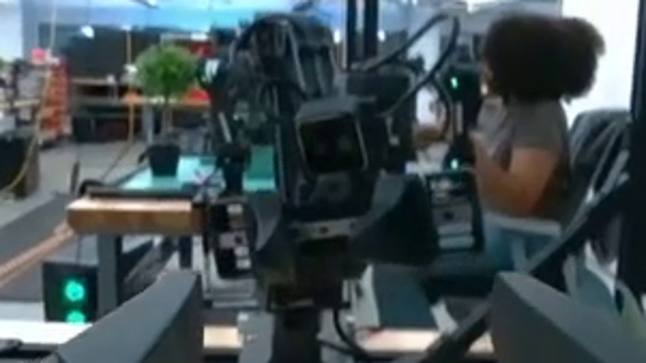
Is the camera closer to the spot at (445, 224) than to the spot at (114, 44)? (Y/N)
=> Y
What is the depth value of the spot at (61, 74) (m)? Number only.
=> 5.51
Estimate the camera's range to the spot at (243, 359). (Unit: m) Number only.
=> 0.77
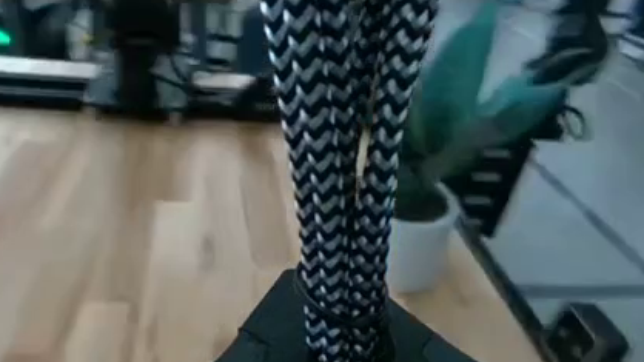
Is the camera closer to the spot at (45, 271) than to the spot at (164, 8)? (Y/N)
=> Y
What is the depth value of the spot at (137, 274) (m)? Number only.
=> 0.41
Estimate the camera's range to the spot at (114, 311). (Unit: m) Number only.
=> 0.37
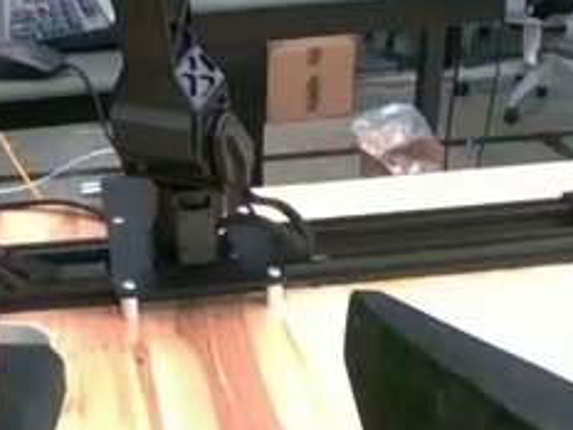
Is the camera closer to the spot at (332, 30) than to the spot at (475, 379)? (Y/N)
=> N
What is the depth value of the spot at (149, 60) (m)? Number only.
=> 0.52
Estimate the camera's range to the spot at (317, 109). (Unit: m) Number only.
=> 3.45
